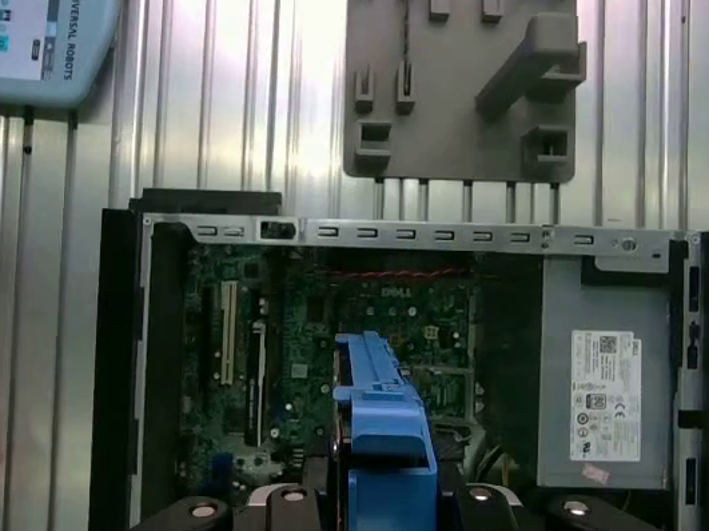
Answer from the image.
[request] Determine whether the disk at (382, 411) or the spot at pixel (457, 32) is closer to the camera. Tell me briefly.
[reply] The disk at (382, 411) is the nearer one.
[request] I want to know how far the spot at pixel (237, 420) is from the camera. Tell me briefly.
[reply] Depth: 44.9 centimetres.
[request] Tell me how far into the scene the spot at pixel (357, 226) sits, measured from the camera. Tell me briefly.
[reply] Close to 30.1 centimetres.
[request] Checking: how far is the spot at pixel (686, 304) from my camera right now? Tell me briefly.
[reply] 31.4 centimetres or so.
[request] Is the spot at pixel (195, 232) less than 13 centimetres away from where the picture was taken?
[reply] No
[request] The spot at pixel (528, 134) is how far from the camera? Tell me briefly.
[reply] Roughly 46.0 centimetres from the viewpoint.
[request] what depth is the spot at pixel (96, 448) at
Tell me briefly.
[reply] Maybe 29.3 centimetres.
